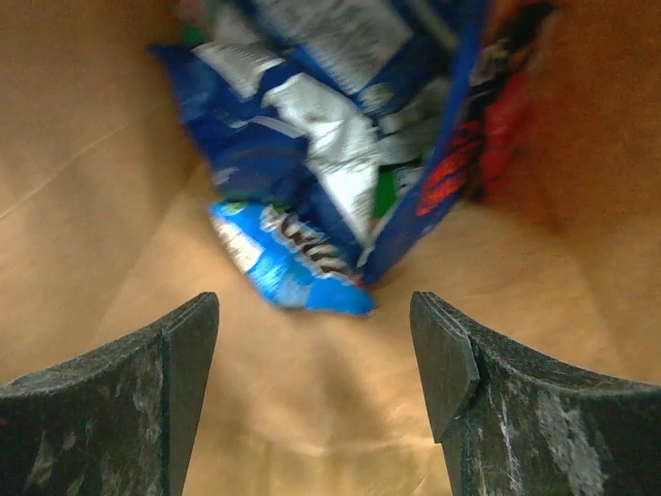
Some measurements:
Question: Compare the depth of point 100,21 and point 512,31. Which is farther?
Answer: Point 512,31.

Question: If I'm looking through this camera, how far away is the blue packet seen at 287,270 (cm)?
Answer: Approximately 22 centimeters.

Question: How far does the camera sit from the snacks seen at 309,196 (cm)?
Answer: Approximately 25 centimeters.

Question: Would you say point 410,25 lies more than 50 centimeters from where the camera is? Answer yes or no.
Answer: No.

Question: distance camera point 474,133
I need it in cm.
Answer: Approximately 24 centimeters.

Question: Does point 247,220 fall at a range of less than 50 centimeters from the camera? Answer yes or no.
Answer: Yes.

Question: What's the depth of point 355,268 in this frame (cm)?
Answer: Approximately 23 centimeters.

